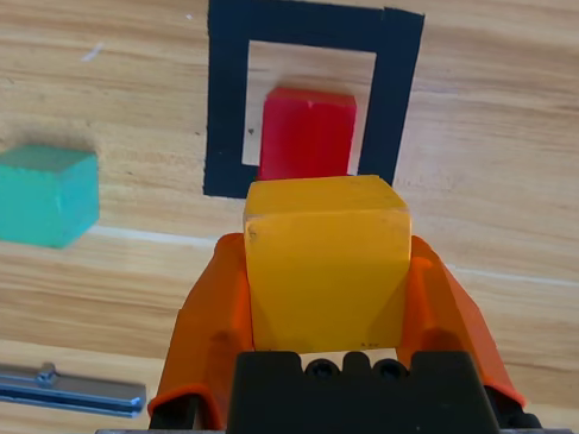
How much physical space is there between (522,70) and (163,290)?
0.759 feet

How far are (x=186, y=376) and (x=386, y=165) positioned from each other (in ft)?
0.60

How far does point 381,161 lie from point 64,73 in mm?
169

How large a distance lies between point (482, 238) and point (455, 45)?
0.10 metres

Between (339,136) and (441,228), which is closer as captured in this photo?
(339,136)

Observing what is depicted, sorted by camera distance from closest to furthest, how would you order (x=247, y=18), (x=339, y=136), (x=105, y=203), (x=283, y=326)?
1. (x=283, y=326)
2. (x=339, y=136)
3. (x=247, y=18)
4. (x=105, y=203)

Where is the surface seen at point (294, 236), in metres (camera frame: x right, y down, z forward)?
(0.001, 0.005, 0.113)

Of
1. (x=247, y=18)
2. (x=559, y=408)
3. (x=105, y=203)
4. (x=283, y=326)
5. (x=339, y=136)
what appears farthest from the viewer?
(x=559, y=408)

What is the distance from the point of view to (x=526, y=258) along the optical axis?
259 millimetres

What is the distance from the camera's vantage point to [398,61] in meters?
0.23

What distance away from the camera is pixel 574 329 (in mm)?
274

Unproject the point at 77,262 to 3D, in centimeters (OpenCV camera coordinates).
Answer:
(-12.7, 2.7, 28.3)

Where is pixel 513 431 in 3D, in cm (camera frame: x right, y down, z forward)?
(3.8, 3.6, 7.6)

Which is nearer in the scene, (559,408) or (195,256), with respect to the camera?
(195,256)

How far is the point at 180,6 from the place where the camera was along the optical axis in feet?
0.74

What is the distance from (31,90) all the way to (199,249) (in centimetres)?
12.1

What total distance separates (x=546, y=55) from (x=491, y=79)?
0.03 meters

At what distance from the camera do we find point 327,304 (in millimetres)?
120

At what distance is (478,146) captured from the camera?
238 millimetres

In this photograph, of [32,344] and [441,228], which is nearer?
[441,228]

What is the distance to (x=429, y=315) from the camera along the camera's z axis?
102 millimetres

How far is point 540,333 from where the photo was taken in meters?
0.28

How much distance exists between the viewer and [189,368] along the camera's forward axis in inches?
3.55
